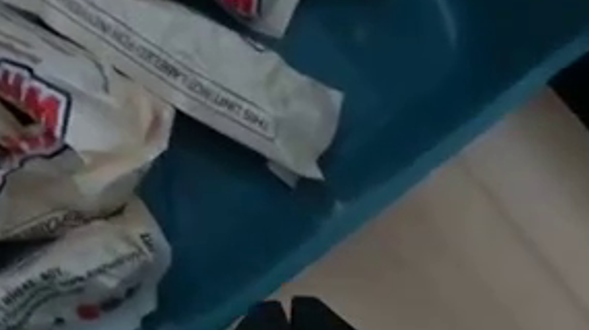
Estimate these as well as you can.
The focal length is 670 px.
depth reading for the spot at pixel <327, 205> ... 160 millimeters
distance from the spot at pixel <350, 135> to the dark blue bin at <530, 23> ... 47 millimeters
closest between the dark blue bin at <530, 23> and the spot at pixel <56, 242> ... The spot at pixel <56, 242>
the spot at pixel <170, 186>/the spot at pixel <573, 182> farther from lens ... The spot at pixel <573, 182>
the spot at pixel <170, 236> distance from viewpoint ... 152 millimeters
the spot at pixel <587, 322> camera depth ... 172 millimeters
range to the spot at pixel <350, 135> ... 168 millimeters
